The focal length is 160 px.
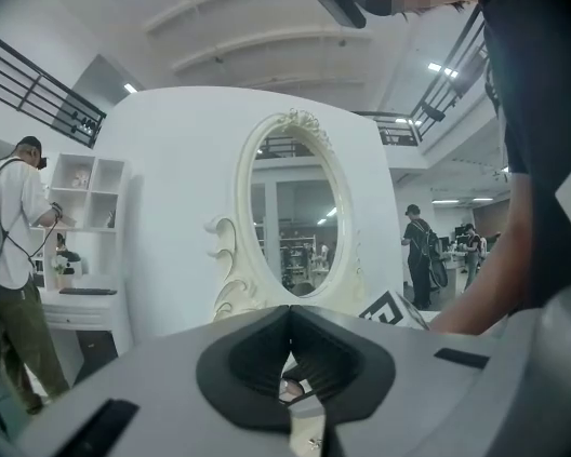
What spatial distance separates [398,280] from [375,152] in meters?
0.892

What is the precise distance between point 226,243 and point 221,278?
7.3 centimetres

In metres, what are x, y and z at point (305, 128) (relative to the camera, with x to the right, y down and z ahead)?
(0.076, -0.380, 0.557)

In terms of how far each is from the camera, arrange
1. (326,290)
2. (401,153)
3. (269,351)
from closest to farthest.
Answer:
(269,351) < (326,290) < (401,153)

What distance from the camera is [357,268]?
2.261 feet

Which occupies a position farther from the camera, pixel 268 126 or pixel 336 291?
pixel 336 291

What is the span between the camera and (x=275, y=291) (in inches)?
15.37

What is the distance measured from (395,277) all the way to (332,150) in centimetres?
85.7

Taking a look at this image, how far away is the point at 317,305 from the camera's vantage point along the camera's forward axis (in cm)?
49.4

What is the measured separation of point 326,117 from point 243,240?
46.34 inches

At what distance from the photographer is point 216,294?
30.2 centimetres

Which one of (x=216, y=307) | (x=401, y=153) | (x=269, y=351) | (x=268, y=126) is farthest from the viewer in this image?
(x=401, y=153)

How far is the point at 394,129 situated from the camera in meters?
2.871

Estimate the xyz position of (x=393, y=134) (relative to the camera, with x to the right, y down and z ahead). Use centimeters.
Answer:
(232.7, -203.9, 287.7)

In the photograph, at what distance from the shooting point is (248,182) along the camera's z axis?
0.369 m

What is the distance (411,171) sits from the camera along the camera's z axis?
274.1 centimetres

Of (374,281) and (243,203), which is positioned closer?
(243,203)

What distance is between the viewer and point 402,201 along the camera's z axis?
143.22 inches

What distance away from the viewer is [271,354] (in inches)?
3.22

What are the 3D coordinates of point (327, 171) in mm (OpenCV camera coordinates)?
(190, -262, 711)

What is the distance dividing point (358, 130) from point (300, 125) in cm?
77.9

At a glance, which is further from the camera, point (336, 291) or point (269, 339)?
point (336, 291)

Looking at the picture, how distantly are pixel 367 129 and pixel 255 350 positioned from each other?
143.0cm
